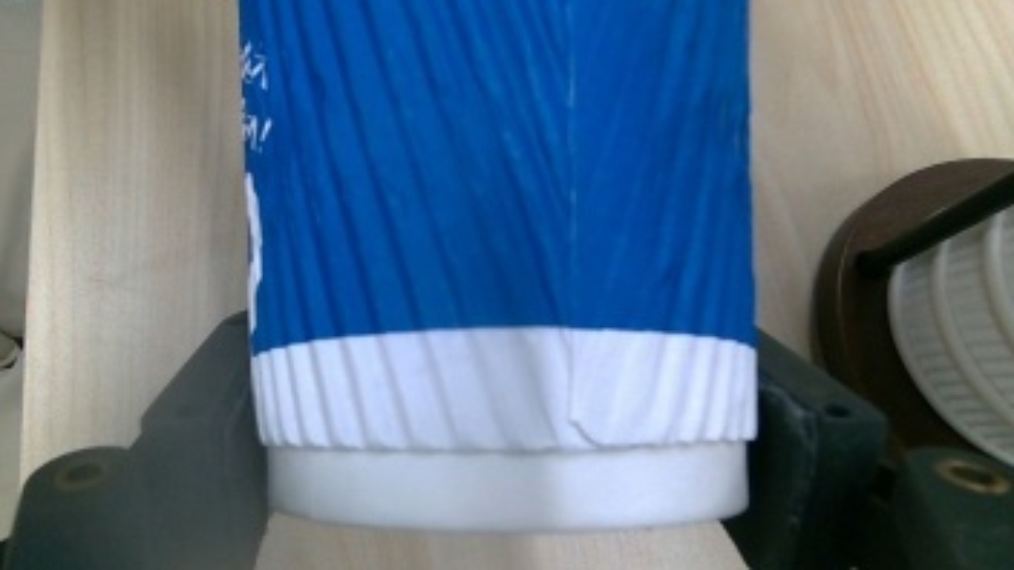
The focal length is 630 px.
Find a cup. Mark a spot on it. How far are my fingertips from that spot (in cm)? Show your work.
Where the fingertips would meet: pixel (471, 343), depth ≈ 11.2 cm
Cup: pixel (505, 179), depth ≈ 5.7 cm
Forward = object depth - fingertip depth = 5.7 - 11.2 = -5.5 cm
Right of the fingertips ≈ -0.1 cm
Down from the fingertips ≈ -1.8 cm
Straight-line distance = sqrt(forward^2 + right^2 + down^2) = sqrt((-5.5)^2 + (-0.1)^2 + (-1.8)^2) = 5.8 cm
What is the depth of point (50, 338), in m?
0.178
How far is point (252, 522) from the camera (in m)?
0.076
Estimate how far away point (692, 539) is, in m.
0.163
